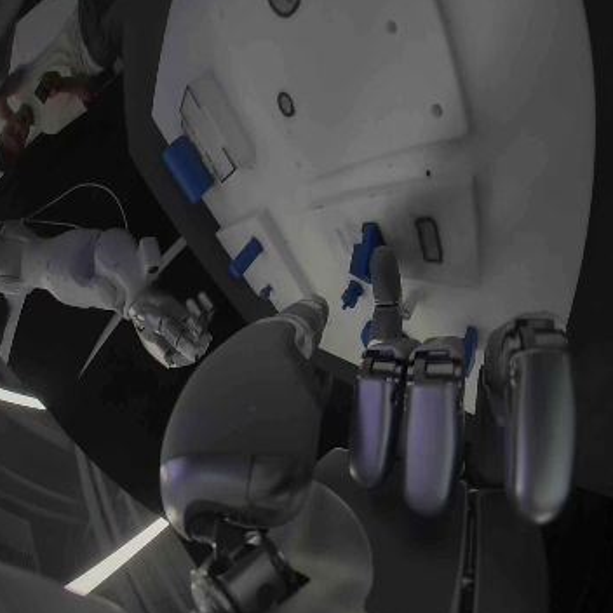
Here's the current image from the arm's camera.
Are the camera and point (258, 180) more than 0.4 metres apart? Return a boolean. False
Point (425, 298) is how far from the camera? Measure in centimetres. 15.3 centimetres.
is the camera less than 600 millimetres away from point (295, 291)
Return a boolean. True
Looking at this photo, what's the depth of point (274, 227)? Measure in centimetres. 23.2 centimetres.
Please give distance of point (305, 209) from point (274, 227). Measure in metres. 0.070 metres.
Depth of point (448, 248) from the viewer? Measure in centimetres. 10.6 centimetres.
